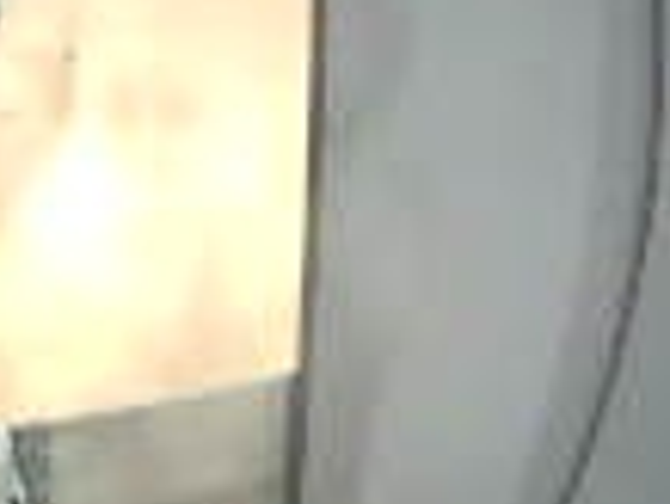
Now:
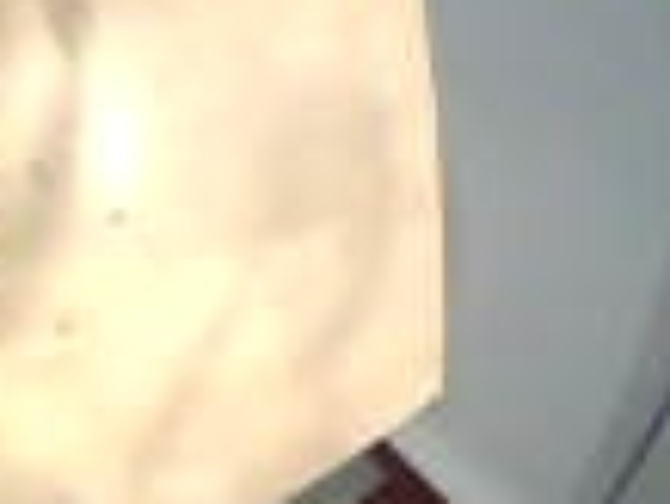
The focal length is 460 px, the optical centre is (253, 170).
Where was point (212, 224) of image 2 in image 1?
[134, 95]
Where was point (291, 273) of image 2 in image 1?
[179, 162]
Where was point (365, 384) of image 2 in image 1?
[221, 311]
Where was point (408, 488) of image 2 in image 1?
out of view
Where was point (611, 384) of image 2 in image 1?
[505, 500]
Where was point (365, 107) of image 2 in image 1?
[259, 68]
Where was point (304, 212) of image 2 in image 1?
[198, 119]
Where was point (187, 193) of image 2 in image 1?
[125, 68]
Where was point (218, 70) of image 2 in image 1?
[167, 4]
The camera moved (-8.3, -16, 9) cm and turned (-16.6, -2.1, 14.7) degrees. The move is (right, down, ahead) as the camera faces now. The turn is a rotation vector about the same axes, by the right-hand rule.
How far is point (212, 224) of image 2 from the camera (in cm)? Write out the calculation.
Same point in image 1: (134, 95)
Lens distortion: small
Corrected for the turn = (134, 95) rotated by (16.6, 2.1, -14.7) degrees = (108, -15)
Disparity in y = -15 - 224 = -239 px
Pixels from centre = -15 - 170 = -185 px
Depth = (focal length · move down - pixels from centre · move ahead) / disparity = (460 · (-16) - (-185) · 9) / (-239) = (-7360 - (-1665)) / (-239) = -5695 / (-239) = 23.8 cm
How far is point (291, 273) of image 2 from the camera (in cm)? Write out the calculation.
Same point in image 1: (179, 162)
Lens distortion: small
Corrected for the turn = (179, 162) rotated by (16.6, 2.1, -14.7) degrees = (176, 44)
Disparity in y = 44 - 273 = -229 px
Pixels from centre = 44 - 170 = -126 px
Depth = (focal length · move down - pixels from centre · move ahead) / disparity = (460 · (-16) - (-126) · 9) / (-229) = (-7360 - (-1134)) / (-229) = -6226 / (-229) = 27.2 cm
